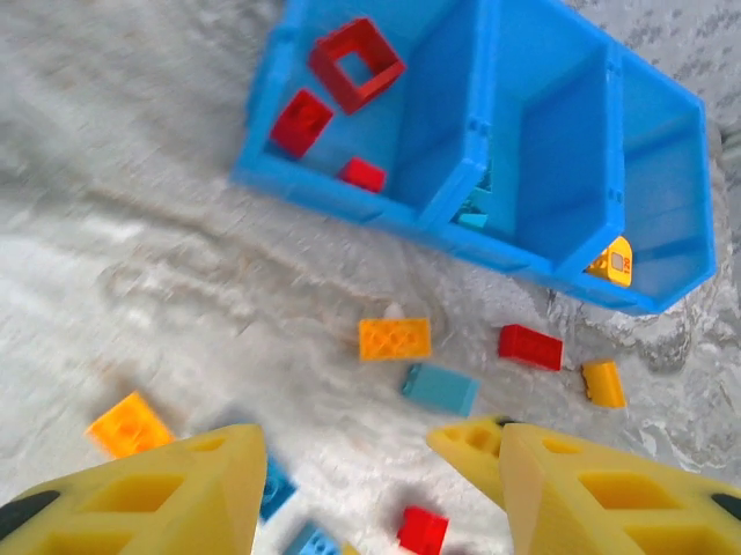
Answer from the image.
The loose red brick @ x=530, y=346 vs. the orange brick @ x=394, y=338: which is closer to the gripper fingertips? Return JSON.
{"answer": "orange brick"}
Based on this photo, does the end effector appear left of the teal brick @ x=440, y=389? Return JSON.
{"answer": true}
